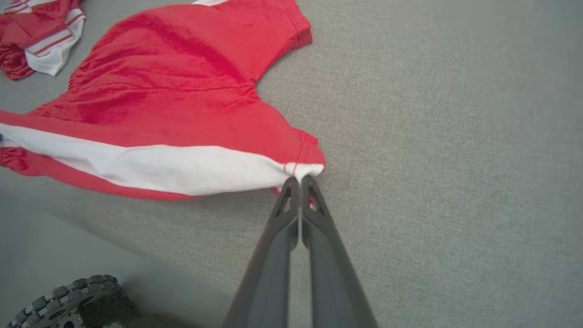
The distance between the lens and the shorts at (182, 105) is 26cm.
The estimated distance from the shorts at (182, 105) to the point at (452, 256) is 32cm.
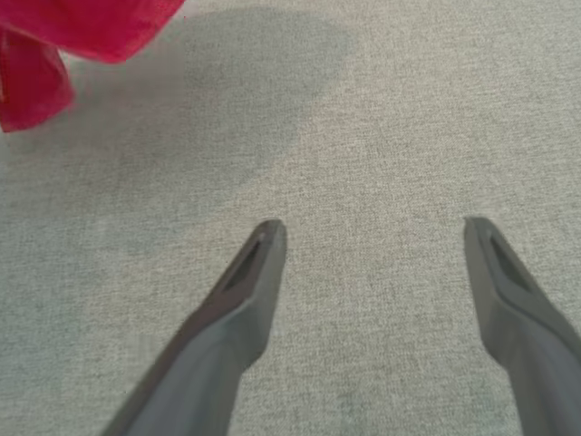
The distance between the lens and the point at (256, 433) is 17cm.
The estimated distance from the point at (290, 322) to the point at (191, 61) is 17cm.
